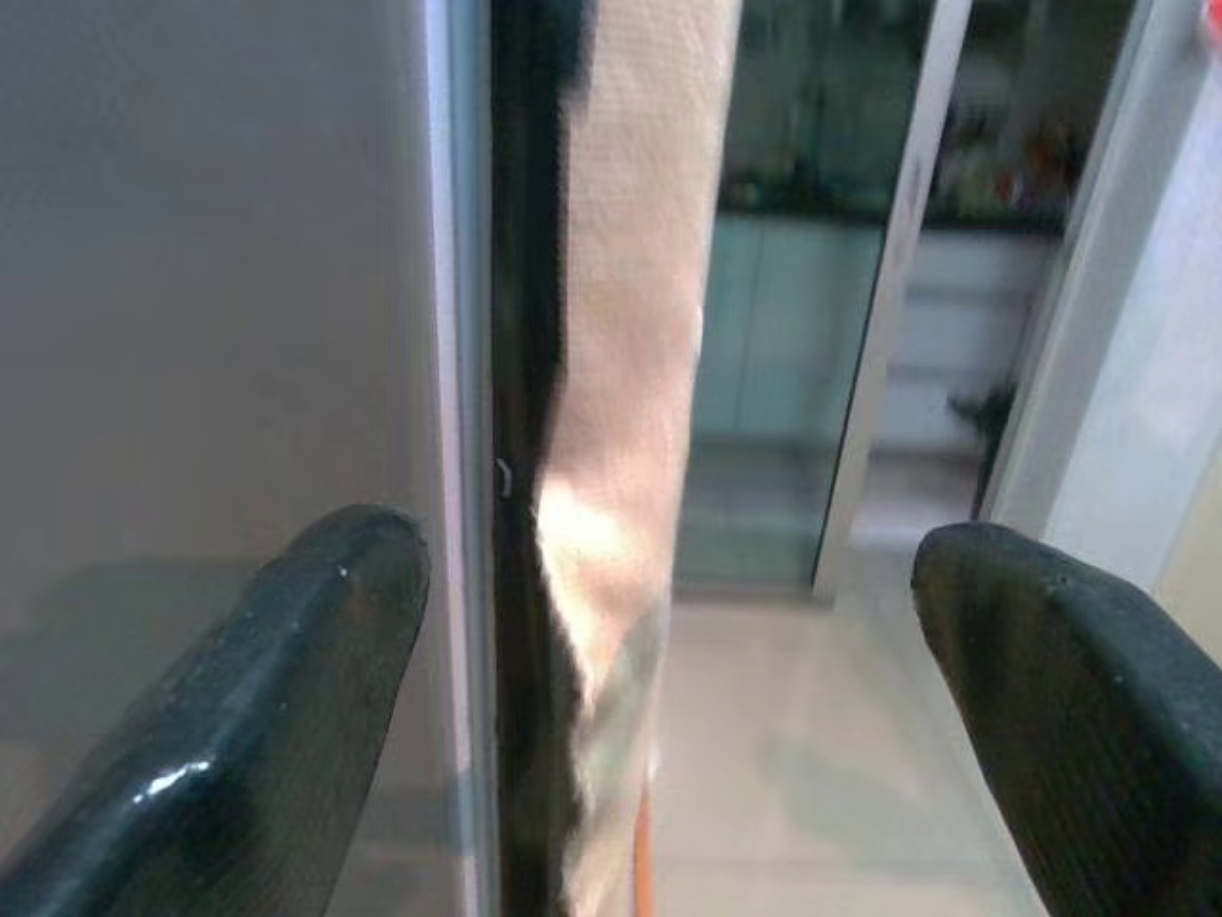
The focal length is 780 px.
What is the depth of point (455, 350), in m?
0.11
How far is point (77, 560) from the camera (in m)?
0.12
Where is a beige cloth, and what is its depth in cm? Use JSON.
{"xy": [646, 125], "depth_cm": 10.9}
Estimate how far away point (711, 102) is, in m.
0.12
